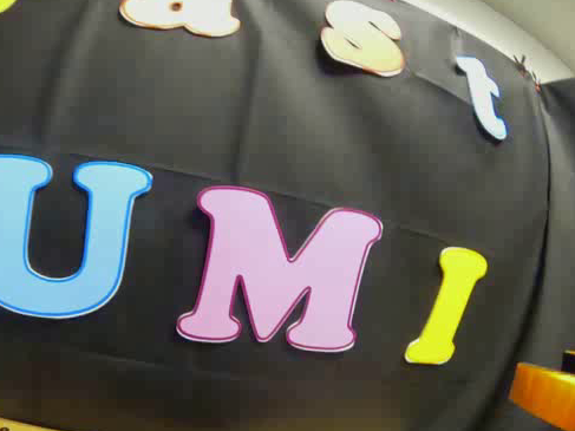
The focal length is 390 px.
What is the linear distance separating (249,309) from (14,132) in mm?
571

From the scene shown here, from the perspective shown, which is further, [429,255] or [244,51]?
[429,255]

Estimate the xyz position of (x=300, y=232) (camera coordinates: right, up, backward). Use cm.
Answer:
(2.4, -3.4, -70.1)

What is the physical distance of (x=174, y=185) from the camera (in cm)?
63.1

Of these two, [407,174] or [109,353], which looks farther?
[407,174]

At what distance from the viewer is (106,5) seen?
1.951ft

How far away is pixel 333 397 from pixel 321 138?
0.61 meters

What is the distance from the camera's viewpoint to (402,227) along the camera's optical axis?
30.65 inches

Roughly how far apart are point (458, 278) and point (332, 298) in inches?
13.68

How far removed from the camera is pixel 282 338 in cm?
69.9

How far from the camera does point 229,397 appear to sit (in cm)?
67.4

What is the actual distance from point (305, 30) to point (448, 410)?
110.7cm

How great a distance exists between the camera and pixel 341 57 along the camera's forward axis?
2.486 ft

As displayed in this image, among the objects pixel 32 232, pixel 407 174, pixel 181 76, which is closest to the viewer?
pixel 32 232

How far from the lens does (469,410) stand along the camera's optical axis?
0.88 meters

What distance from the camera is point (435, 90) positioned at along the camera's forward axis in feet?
2.70

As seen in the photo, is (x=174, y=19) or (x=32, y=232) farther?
(x=174, y=19)

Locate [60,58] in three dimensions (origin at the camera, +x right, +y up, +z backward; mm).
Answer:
(-382, 362, -565)

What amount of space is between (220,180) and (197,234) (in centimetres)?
11.6

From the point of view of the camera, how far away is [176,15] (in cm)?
64.9

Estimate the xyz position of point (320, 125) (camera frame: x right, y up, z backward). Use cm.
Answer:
(7.3, 19.9, -72.8)

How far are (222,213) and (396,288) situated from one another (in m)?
0.41

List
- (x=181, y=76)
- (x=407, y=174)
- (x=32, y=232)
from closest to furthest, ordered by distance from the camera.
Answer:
1. (x=32, y=232)
2. (x=181, y=76)
3. (x=407, y=174)
